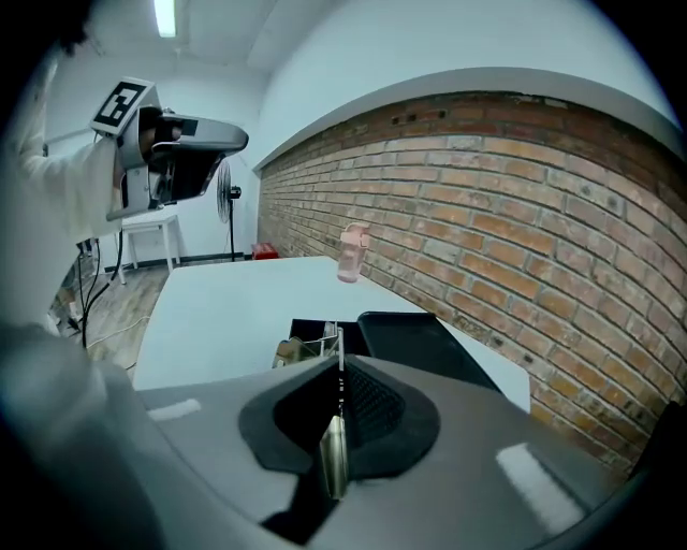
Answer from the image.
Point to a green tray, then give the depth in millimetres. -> Not in frame.
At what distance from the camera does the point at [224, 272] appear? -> 442 mm.
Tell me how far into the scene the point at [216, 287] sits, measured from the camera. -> 362 mm.
